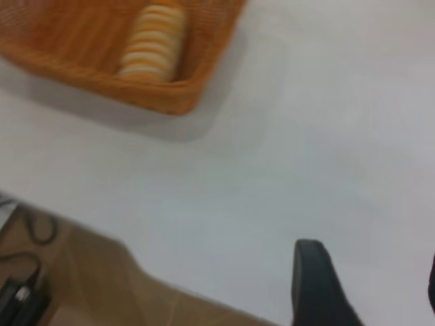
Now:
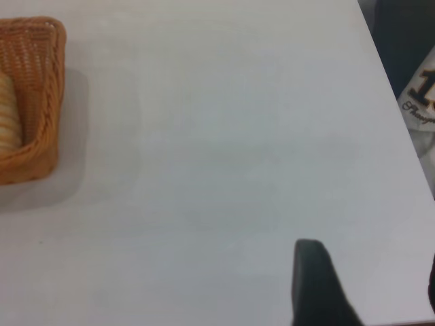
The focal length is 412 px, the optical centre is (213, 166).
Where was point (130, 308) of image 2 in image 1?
[207, 260]
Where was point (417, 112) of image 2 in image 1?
out of view
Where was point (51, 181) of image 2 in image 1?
[184, 121]
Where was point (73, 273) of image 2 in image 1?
[172, 207]
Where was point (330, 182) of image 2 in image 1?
out of view
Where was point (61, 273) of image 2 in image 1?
[163, 203]
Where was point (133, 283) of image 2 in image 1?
[218, 240]
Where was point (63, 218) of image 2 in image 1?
[182, 157]
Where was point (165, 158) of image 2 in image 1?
[291, 141]
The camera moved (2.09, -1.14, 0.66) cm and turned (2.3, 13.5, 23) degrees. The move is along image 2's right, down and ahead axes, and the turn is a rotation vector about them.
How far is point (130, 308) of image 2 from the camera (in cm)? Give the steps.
Match in image 1: (207, 260)
Lens distortion: small
Corrected for the turn = (207, 260) rotated by (-2.3, -13.5, -23) degrees = (152, 294)
Disparity in x = 152 − 130 = 22 px
Pixels from centre = 152 − 213 = -61 px
Depth = (focal length × move right − pixels from centre × move ahead) ÷ disparity = (412 × 2.09 − (-61) × 0.66) ÷ 22 = (861.08 − (-40.26)) ÷ 22 = 901.34 ÷ 22 = 41.0 cm
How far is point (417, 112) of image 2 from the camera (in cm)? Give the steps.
Match in image 1: out of view, so can't triangulate
Depth ≈ 67.7 cm
